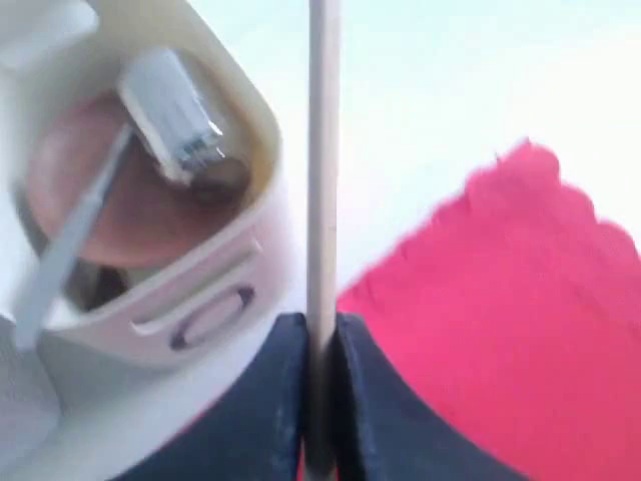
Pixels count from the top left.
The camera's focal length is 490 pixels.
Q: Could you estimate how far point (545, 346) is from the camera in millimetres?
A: 343 mm
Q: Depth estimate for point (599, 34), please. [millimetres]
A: 466 mm
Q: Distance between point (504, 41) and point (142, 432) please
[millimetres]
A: 452 mm
